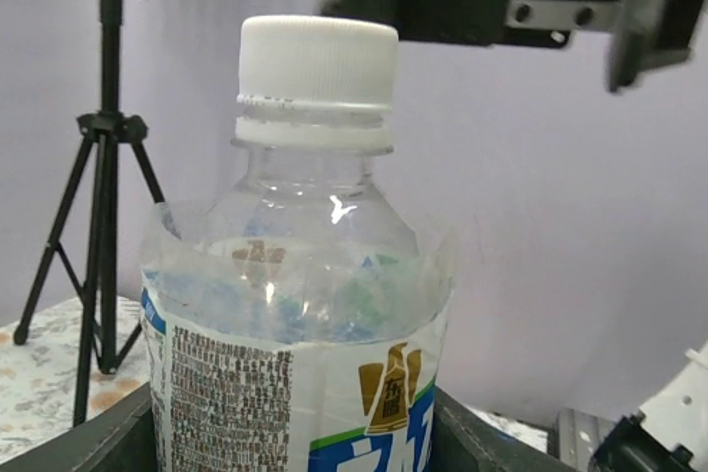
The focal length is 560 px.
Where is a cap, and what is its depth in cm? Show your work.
Location: (327, 66)
Opposite edges: (240, 78), (393, 85)
Apparent size = sqrt((393 - 240)**2 + (85 - 78)**2) = 153 px
Real size ~ 2.7 cm
Distance = focal length * real size / apparent size = 560 * 2.7 / 153 = 9.9 cm
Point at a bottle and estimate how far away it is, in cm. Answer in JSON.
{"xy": [294, 301], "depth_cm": 9.0}
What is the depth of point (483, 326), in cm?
74.3
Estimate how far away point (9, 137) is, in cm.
71.6
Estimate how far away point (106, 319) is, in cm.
64.1
